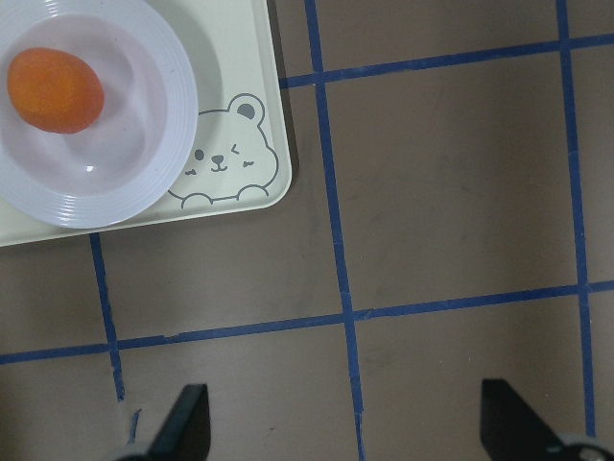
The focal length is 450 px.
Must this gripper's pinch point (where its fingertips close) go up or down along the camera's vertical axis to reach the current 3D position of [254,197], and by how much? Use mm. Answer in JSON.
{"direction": "up", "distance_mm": 90}

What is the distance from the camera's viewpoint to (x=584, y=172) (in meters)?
0.435

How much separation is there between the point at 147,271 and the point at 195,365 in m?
0.108

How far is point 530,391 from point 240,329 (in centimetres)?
30.5

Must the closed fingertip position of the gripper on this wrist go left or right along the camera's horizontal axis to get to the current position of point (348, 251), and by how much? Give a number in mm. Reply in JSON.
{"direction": "right", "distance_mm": 28}

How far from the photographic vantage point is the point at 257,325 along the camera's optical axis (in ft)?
1.492

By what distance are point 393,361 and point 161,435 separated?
0.376 metres

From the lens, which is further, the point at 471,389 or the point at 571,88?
the point at 471,389

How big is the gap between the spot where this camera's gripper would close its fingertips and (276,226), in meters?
0.295

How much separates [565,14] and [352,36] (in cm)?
20.2

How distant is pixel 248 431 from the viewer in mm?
465

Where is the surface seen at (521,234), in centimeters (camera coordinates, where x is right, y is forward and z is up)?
(21.1, 44.3, -0.4)

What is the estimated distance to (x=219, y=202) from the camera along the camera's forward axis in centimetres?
44.3

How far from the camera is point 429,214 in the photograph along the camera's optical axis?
0.442m

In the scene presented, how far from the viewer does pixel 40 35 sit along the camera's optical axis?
0.402 metres

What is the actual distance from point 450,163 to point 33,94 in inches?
14.63

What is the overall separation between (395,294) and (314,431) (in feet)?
0.552

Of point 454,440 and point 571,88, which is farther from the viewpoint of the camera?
point 454,440

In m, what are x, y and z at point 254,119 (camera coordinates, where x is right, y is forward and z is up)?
(-0.053, 0.433, 0.108)

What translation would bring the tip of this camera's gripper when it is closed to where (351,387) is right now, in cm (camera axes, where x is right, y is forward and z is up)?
(3.2, 30.2, -10.5)

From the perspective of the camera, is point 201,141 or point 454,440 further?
point 454,440

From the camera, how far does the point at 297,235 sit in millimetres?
446

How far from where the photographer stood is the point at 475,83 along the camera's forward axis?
1.402 feet

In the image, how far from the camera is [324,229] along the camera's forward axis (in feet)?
1.460

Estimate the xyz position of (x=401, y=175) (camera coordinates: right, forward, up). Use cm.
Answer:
(9.1, 43.8, 5.4)
